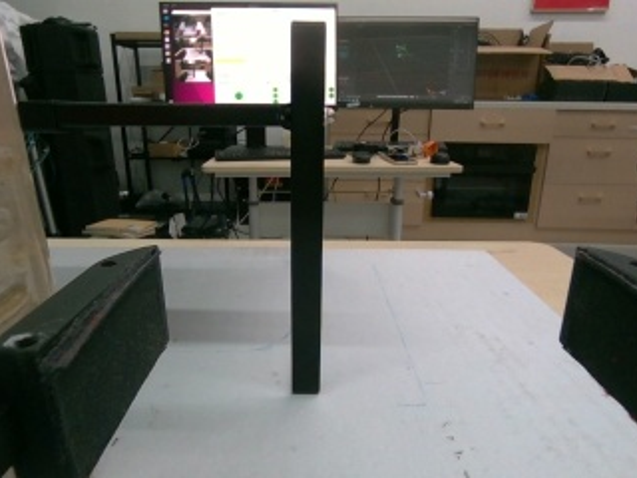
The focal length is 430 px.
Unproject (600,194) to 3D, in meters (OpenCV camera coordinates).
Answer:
(1.608, -0.257, 2.440)

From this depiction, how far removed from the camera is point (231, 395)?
228mm

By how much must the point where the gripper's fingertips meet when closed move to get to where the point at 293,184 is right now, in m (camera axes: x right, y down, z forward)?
(-0.021, -0.031, 0.081)

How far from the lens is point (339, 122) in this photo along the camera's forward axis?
192.0cm

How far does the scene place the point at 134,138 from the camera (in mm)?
3154

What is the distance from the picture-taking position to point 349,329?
29.4 centimetres

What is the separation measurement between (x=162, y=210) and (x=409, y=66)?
2062 mm

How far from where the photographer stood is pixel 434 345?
0.907 feet

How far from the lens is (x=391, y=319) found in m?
0.309

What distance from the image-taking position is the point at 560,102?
7.700ft

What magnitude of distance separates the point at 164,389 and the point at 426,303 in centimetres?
19.7

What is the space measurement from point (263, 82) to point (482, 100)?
1.607m

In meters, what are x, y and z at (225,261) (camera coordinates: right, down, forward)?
(-0.089, 0.022, 0.419)

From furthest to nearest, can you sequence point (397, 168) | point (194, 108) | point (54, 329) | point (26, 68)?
point (26, 68) > point (397, 168) > point (194, 108) > point (54, 329)

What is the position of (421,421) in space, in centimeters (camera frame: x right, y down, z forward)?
(5.0, 8.8, 20.9)

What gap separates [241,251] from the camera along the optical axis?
0.449m

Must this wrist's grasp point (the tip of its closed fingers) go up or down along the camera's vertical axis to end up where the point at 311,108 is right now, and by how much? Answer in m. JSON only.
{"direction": "up", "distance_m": 0.062}

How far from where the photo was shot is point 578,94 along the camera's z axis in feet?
7.666

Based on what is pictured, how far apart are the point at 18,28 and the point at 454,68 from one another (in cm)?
211.2

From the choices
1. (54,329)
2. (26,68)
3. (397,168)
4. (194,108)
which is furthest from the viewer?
(26,68)

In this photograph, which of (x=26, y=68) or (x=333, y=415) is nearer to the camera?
(x=333, y=415)

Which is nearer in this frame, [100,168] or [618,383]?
[618,383]

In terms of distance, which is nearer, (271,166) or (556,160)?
(271,166)

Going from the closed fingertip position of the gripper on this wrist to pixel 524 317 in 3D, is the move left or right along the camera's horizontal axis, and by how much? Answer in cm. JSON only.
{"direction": "right", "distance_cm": 14.0}

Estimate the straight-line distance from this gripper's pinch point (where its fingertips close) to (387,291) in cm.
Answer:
24.9

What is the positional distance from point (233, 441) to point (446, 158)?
1279mm

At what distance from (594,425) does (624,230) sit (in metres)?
2.802
